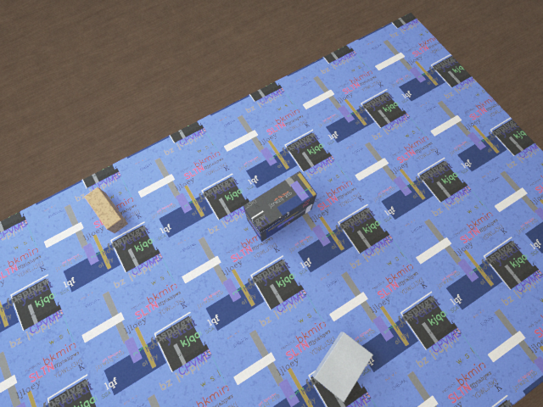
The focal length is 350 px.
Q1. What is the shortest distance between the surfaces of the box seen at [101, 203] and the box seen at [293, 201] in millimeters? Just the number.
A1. 180

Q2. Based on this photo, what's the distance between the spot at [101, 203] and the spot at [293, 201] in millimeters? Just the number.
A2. 282

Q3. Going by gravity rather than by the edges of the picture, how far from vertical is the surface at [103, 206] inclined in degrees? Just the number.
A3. 89

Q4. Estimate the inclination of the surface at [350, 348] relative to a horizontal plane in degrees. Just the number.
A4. 0

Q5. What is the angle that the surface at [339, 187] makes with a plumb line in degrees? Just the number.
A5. 90

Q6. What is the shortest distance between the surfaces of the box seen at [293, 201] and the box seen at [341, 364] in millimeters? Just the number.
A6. 165

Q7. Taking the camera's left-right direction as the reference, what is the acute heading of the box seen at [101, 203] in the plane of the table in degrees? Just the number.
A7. 50

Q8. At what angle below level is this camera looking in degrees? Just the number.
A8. 72

